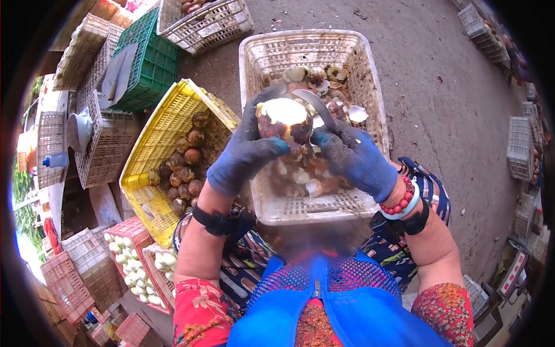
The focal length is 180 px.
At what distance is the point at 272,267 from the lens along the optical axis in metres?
0.333

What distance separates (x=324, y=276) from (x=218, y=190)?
211mm

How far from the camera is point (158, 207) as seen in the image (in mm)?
628

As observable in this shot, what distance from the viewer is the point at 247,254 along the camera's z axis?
0.375m

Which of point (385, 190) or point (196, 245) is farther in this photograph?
point (196, 245)

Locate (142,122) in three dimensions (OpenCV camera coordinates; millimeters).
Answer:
(-794, -356, 719)

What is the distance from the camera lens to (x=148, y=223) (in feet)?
1.761

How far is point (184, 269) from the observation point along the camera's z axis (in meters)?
0.243

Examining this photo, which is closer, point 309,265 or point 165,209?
point 309,265

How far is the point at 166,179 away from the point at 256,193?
0.542 m

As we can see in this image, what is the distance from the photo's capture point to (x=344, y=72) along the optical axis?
54.8 cm

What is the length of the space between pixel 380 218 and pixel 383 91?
2.177 ft

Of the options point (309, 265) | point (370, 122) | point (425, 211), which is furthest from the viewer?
point (370, 122)

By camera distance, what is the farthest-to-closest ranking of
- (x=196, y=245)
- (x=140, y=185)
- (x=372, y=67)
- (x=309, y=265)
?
(x=140, y=185) > (x=372, y=67) > (x=309, y=265) > (x=196, y=245)

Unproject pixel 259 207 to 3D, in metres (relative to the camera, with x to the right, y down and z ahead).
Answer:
(-0.059, 0.055, 0.445)

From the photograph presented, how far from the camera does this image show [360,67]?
16.20 inches

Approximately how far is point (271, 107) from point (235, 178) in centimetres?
11.2

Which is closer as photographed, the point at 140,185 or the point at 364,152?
the point at 364,152

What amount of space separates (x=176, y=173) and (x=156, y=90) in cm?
39.7

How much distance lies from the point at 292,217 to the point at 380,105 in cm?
37.0

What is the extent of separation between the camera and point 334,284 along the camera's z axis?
230mm

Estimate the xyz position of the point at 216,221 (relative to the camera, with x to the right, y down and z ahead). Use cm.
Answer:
(-10.3, 5.6, 25.8)

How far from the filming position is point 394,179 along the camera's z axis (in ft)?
0.645
